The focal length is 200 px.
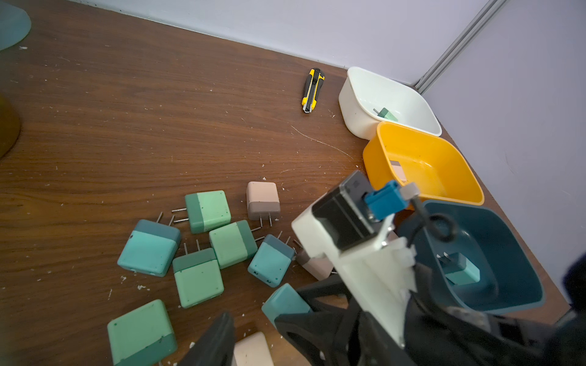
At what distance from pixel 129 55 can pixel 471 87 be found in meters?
0.884

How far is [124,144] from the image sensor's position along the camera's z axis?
0.268 meters

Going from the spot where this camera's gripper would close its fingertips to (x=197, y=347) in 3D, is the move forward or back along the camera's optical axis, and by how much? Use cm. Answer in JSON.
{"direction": "back", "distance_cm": 2.2}

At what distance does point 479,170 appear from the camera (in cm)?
62.6

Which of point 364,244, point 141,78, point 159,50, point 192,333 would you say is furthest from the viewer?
point 159,50

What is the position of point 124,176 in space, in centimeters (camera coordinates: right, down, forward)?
(-20.5, -2.6, 24.9)

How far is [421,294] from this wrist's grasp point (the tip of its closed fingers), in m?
0.070

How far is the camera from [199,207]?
237mm

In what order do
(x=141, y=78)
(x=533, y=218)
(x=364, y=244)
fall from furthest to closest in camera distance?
(x=533, y=218) → (x=141, y=78) → (x=364, y=244)

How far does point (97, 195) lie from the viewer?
230 millimetres

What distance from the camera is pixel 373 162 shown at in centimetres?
39.0

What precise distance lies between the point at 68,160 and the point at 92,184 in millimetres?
39

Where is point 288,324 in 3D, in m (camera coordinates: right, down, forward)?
(-0.004, 0.095, 0.167)

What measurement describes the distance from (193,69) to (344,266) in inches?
16.72

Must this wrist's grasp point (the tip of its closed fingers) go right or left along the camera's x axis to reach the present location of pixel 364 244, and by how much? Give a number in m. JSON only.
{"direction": "right", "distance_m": 0.037}

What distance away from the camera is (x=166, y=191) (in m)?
0.259

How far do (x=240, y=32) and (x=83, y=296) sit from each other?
0.541m

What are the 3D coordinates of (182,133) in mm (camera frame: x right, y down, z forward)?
(-165, -92, 307)

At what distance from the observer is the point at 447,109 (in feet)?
2.300

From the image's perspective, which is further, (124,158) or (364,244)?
(124,158)

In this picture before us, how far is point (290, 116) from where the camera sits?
1.359ft

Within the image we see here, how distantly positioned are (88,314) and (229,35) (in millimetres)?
540

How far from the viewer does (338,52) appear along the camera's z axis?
590 millimetres

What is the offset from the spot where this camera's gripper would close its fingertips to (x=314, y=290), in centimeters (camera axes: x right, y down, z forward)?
(1.9, 3.0, 9.7)

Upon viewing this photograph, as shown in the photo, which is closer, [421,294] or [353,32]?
[421,294]

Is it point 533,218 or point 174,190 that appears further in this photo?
point 533,218

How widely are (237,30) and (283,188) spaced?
0.398 metres
